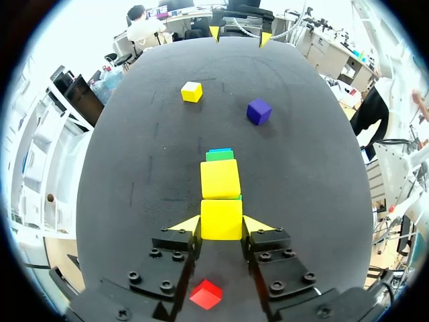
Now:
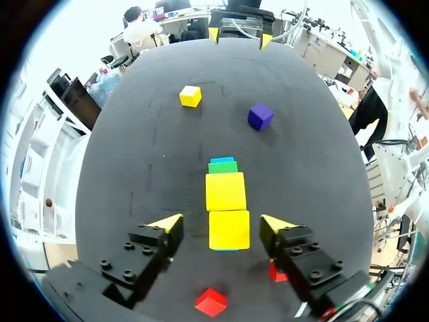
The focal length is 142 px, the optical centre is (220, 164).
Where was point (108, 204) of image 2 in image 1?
[109, 195]
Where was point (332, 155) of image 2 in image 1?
[331, 152]
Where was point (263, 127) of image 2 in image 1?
[261, 122]
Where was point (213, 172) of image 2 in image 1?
[209, 160]
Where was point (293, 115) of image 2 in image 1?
[292, 111]
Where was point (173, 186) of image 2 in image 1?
[173, 177]
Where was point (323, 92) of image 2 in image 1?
[324, 92]
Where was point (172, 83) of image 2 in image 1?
[174, 80]
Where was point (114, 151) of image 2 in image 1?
[117, 145]
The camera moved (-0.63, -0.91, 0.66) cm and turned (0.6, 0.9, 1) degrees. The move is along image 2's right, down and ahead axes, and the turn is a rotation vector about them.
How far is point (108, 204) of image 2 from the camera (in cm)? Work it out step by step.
Same point in image 1: (109, 195)
Lens distortion: too large to triangulate
Depth by eye ≈ 18.7 cm
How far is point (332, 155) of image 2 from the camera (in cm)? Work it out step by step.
Same point in image 1: (331, 152)
Lens distortion: too large to triangulate
Depth by eye ≈ 21.9 cm
